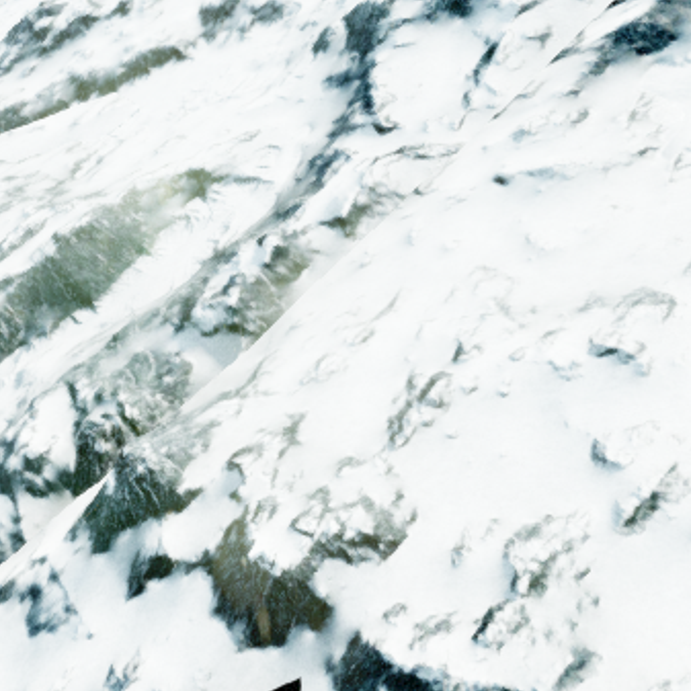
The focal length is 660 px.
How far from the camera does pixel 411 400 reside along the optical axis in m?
2.01

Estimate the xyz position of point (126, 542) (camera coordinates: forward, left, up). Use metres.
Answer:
(2.02, 0.68, -0.59)

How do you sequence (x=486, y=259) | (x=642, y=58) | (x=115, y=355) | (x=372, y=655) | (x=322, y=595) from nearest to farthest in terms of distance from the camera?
(x=372, y=655)
(x=322, y=595)
(x=486, y=259)
(x=115, y=355)
(x=642, y=58)

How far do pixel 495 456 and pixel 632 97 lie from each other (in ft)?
5.48

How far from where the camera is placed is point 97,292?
3.00 m

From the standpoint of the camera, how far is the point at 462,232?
2.47 m

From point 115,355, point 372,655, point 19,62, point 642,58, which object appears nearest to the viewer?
point 372,655

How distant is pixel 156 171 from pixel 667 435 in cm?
259

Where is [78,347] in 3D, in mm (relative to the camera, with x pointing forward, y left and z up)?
(2820, 1195, -5)

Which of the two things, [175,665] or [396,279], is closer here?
[175,665]

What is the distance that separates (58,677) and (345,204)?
192 cm

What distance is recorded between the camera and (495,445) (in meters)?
1.89

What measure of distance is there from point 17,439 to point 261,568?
3.84 feet

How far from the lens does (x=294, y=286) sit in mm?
2634

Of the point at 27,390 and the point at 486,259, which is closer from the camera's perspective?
the point at 486,259

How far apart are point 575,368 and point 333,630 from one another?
943mm

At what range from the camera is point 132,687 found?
5.90ft

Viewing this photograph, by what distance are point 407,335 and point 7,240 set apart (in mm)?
2172

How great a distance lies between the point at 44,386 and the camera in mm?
2702

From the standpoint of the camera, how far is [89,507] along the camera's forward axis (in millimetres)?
2141

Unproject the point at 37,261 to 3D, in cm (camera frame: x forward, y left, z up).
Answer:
(300, 150, 41)

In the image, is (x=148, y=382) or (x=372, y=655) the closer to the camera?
(x=372, y=655)

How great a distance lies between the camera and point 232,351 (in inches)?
100
